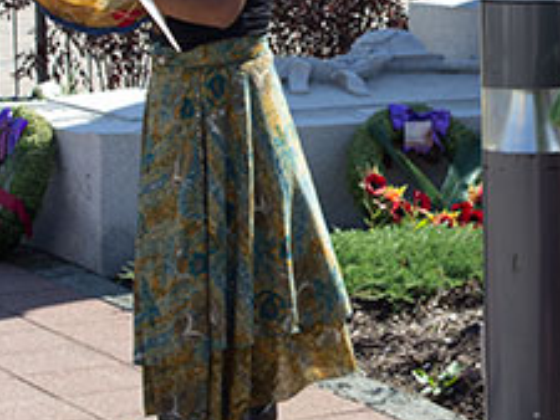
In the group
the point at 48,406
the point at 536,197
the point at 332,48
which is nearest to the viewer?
the point at 536,197

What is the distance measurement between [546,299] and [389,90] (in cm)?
393

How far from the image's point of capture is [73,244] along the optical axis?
7.83 meters

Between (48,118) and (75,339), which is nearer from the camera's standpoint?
(75,339)

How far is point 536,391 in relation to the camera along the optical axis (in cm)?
477

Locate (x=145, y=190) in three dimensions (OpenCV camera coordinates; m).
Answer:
(-0.37, -0.06, 5.44)

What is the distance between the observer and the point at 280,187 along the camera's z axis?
5.46 m

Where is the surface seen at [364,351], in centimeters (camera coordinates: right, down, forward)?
(28, 47, 645)

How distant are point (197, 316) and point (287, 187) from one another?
44 cm

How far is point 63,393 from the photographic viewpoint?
19.8 feet

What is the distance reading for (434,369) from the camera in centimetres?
621

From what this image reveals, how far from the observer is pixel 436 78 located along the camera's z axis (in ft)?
29.3

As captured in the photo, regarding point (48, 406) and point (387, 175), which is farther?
point (387, 175)

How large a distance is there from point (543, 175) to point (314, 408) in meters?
1.42

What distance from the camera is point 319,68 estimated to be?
346 inches

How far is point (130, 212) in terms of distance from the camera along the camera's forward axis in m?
7.58

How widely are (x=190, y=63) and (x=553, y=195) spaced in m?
1.19

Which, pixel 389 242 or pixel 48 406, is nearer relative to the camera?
pixel 48 406

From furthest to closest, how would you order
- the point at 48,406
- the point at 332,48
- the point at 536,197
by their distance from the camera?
the point at 332,48
the point at 48,406
the point at 536,197

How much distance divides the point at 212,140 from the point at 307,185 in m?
0.37

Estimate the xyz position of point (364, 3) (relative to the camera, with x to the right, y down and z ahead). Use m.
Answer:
(0.45, -1.11, 10.49)

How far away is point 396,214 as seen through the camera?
25.3 feet

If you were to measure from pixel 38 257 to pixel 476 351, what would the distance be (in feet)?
7.53
